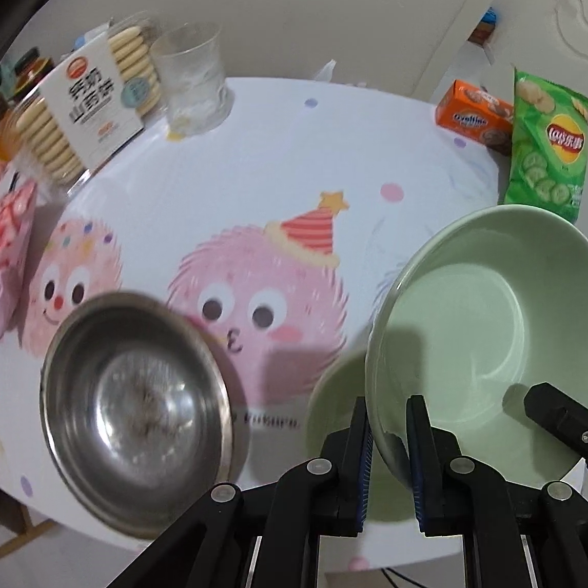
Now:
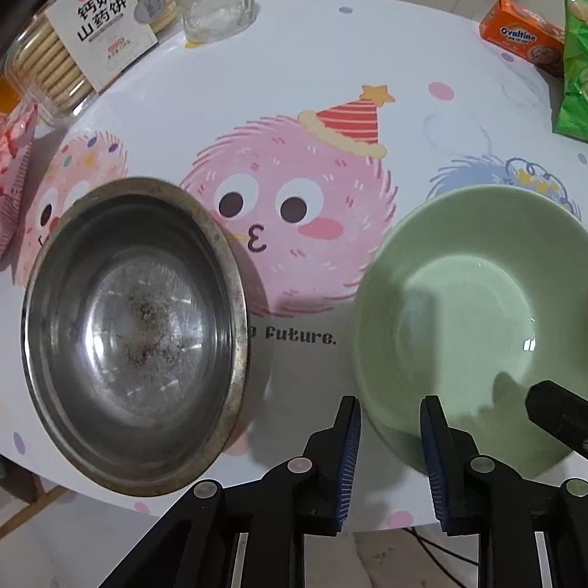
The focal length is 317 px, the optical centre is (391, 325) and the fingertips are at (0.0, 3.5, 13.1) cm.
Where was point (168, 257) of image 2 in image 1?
[161, 351]
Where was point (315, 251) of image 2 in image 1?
[281, 352]
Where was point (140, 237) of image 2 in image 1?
[138, 334]
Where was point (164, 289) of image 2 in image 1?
[161, 377]
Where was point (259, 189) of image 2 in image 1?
[234, 297]
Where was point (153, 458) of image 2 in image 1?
[159, 511]
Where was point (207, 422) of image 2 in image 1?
[201, 484]
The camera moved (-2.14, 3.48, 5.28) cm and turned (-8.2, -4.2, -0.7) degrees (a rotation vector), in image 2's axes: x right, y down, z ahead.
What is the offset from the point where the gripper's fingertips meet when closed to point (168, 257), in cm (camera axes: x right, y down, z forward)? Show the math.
In image 1: (161, 351)
Lens distortion: too large to triangulate
Depth ≈ 16.5 cm
Right of the camera ≈ -14.5 cm
Down from the camera ≈ -4.4 cm
From the fingertips = (right, down, depth) − fingertips = (-14.5, -4.4, 16.5) − (0.0, 3.5, 13.1) = (-14.5, -7.9, 3.4) cm
Between the fingers? no
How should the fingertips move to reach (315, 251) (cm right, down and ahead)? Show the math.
In image 1: (281, 352)
Lens distortion: too large to triangulate
Depth ≈ 20.0 cm
Right of the camera ≈ -5.0 cm
Down from the camera ≈ -4.9 cm
From the fingertips = (right, down, depth) − fingertips = (-5.0, -4.9, 20.0) − (0.0, 3.5, 13.1) = (-5.0, -8.4, 6.9) cm
Between the fingers? no
